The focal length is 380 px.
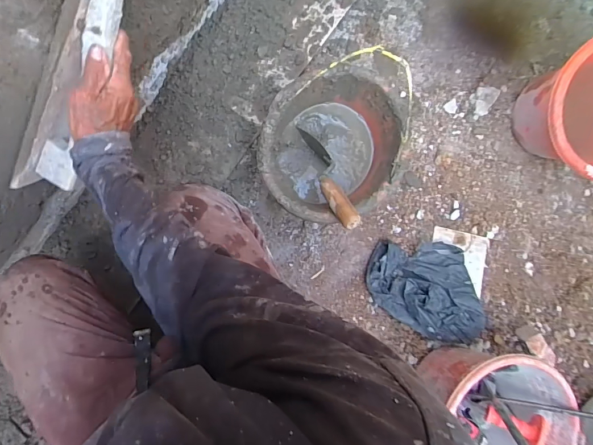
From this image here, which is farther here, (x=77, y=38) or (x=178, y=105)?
(x=178, y=105)

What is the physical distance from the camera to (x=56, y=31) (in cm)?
42.4

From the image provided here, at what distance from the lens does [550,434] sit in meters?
0.840

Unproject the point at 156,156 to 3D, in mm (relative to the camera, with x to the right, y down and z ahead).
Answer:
(-314, -147, 821)

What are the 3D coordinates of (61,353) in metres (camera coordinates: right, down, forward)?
(-0.321, 0.178, 0.491)

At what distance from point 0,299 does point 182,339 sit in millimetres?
278

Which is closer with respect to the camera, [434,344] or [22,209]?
[22,209]

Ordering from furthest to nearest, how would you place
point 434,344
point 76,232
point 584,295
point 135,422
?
point 584,295, point 434,344, point 76,232, point 135,422

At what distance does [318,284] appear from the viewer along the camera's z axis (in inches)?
35.68

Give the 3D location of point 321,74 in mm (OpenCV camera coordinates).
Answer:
(43, -272, 705)

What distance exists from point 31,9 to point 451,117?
2.876 feet

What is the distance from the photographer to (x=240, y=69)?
84.6 cm

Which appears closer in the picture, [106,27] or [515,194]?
[106,27]

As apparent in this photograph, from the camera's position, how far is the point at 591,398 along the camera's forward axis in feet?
3.571

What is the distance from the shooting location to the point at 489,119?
3.158ft

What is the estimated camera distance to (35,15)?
1.277 ft

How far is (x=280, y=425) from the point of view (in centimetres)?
24.4

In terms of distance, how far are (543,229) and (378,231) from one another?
42.6 centimetres

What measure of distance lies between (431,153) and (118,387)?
0.824m

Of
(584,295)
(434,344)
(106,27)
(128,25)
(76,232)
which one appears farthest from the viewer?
(584,295)

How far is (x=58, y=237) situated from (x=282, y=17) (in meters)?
0.709

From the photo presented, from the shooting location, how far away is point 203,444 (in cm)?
23.6

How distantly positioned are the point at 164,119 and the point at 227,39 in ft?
0.740
